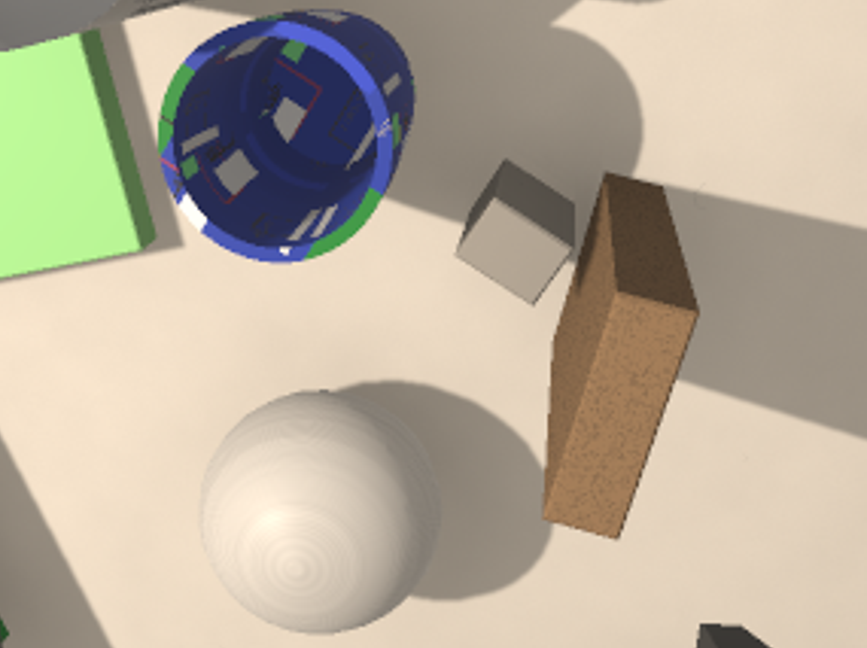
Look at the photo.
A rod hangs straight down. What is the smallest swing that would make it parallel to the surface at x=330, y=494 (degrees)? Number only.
53
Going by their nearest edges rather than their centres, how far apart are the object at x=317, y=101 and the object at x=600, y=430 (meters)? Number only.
0.051
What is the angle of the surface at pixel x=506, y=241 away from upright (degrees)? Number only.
90
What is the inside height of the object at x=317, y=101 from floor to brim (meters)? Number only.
0.079
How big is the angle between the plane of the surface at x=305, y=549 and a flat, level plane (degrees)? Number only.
10
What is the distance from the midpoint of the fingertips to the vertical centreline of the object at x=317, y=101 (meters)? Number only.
0.049
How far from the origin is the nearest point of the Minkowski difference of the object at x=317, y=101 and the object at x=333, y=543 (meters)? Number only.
0.052
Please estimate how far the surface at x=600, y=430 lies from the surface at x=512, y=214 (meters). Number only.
0.076
